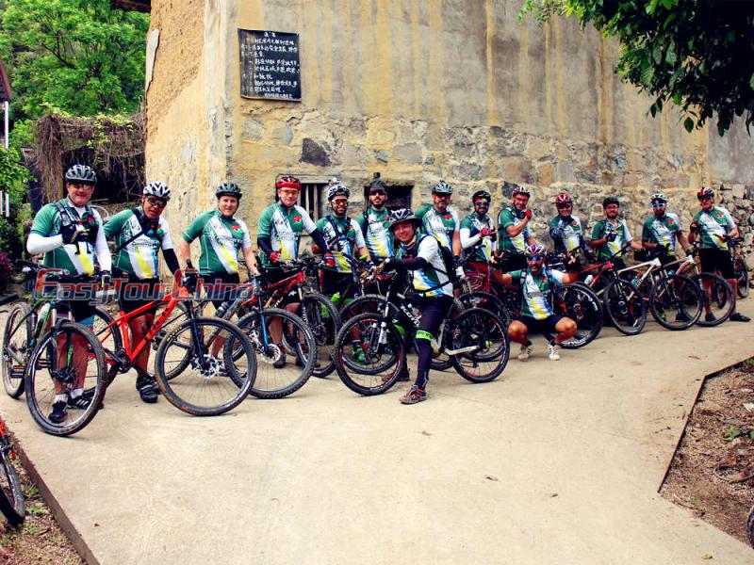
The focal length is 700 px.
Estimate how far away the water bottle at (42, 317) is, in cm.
554.7
